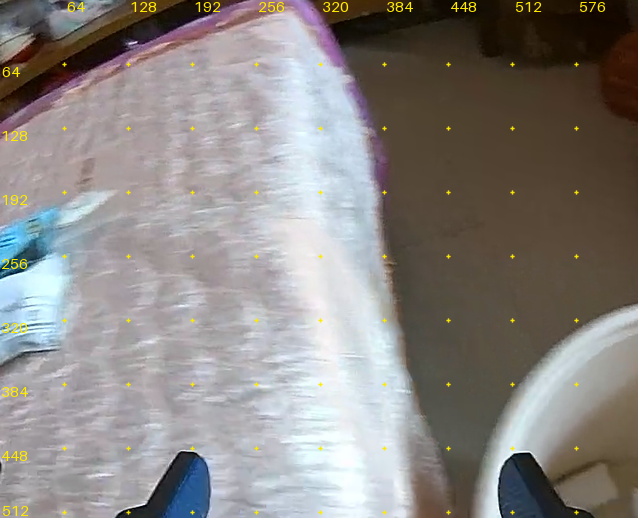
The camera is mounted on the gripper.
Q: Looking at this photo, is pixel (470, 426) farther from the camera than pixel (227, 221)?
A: yes
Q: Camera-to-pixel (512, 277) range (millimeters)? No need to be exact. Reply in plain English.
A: I'd say 755 mm.
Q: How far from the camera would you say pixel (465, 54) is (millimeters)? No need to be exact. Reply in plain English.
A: That's 1298 mm.
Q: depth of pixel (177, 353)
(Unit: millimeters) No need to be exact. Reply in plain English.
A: 229 mm or so.
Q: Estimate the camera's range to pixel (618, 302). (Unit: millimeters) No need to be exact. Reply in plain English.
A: I'd estimate 660 mm.
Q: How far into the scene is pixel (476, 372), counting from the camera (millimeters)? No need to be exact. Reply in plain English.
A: Roughly 662 mm.
